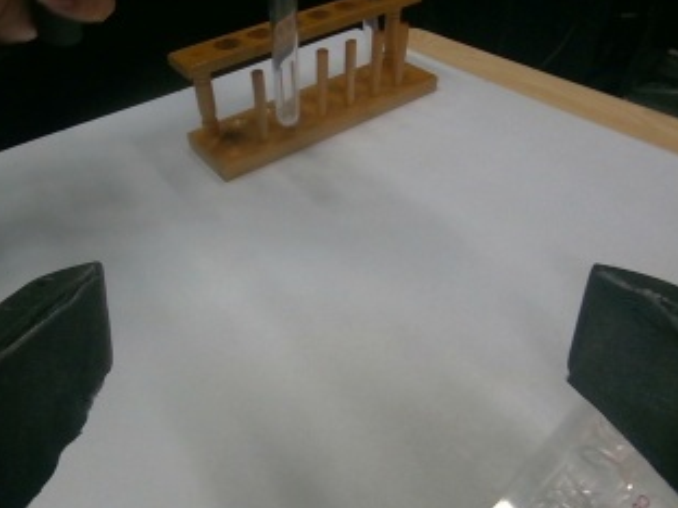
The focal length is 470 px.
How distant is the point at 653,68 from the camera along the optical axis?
1700 mm

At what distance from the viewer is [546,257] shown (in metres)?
0.316

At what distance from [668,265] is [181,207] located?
327 millimetres

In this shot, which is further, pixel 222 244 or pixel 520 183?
pixel 520 183

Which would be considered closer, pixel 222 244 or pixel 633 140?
pixel 222 244

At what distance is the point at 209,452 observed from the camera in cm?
22.0

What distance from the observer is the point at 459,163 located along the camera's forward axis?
39.0 cm

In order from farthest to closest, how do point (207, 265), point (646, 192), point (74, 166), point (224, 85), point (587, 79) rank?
point (587, 79), point (224, 85), point (74, 166), point (646, 192), point (207, 265)

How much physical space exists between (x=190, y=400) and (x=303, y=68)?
39.9 cm

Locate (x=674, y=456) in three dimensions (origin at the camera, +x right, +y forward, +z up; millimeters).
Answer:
(48, 73, -29)

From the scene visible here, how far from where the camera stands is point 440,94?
473 mm

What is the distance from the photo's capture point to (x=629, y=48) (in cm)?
149.3

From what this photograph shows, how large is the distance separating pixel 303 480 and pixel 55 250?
0.774 feet

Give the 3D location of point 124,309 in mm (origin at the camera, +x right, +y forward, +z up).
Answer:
(-133, 281, -34)

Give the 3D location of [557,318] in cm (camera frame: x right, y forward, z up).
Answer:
(12.3, 28.2, -3.6)

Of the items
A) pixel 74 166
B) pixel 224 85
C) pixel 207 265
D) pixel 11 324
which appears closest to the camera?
pixel 11 324

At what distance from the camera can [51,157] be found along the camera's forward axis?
0.399m

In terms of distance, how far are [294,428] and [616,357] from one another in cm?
17.7

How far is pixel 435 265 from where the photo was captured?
31.0cm

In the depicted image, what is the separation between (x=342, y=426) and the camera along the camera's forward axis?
0.763 ft

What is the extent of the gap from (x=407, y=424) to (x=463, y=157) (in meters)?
0.239

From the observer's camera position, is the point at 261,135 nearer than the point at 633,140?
Yes

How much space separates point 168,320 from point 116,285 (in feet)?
0.164
